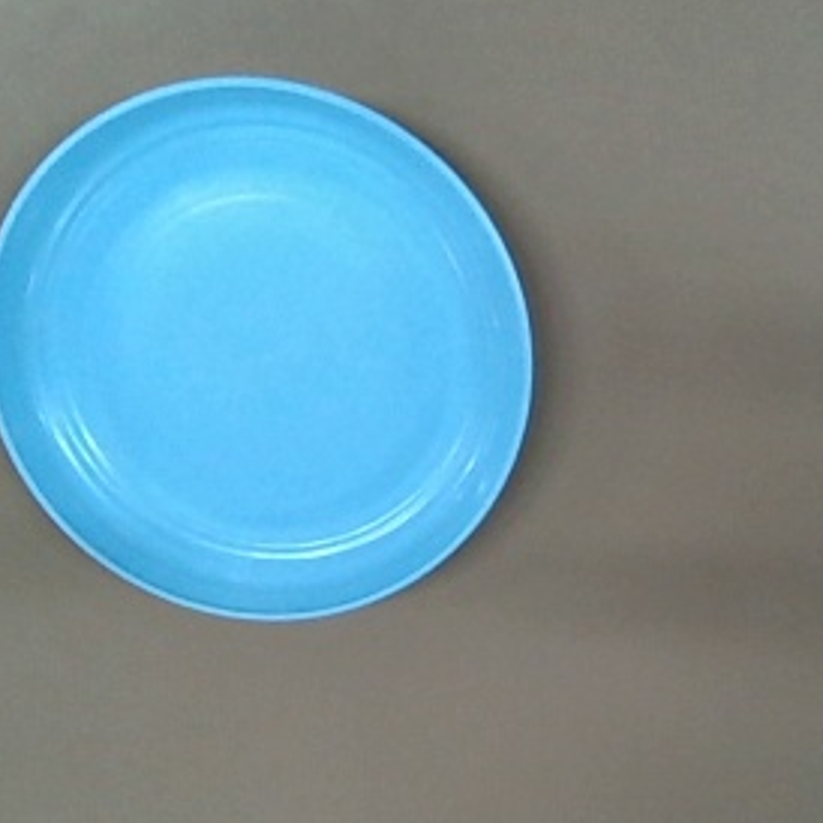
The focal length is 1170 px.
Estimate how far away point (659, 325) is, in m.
0.435
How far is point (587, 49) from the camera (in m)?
0.402
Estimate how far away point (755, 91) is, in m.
0.406
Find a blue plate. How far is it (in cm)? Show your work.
Location: (256, 346)
Endpoints: (256, 79), (256, 617)
Size in pixels = 617 - 79 = 538 px
True size ≈ 19.7 cm
Distance from the camera = focal length × true size / size in pixels = 1170 × 19.7 / 538 = 42.8 cm
